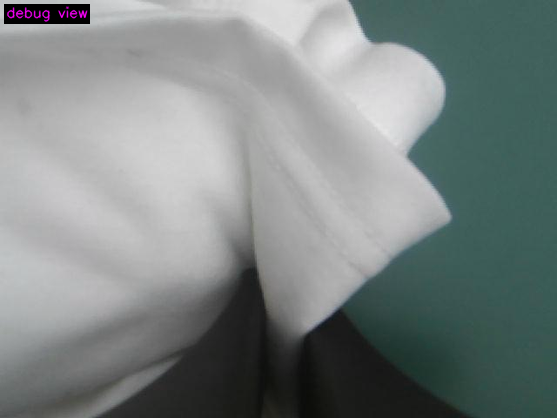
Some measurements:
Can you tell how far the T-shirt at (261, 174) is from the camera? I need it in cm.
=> ~11.5 centimeters.
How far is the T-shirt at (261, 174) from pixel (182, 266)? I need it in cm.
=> ~3.2 centimeters.
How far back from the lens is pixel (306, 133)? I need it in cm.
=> ~11.7 centimeters.
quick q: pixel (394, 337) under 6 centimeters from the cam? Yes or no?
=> No.
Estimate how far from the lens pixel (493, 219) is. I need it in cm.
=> ~13.5 centimeters.
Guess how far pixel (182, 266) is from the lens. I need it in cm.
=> ~11.4 centimeters.
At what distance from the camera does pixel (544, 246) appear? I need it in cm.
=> ~13.4 centimeters.
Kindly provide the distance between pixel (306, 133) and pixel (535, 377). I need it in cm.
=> ~10.0 centimeters.
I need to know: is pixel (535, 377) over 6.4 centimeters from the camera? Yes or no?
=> Yes.
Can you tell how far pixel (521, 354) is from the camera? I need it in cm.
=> ~13.0 centimeters.
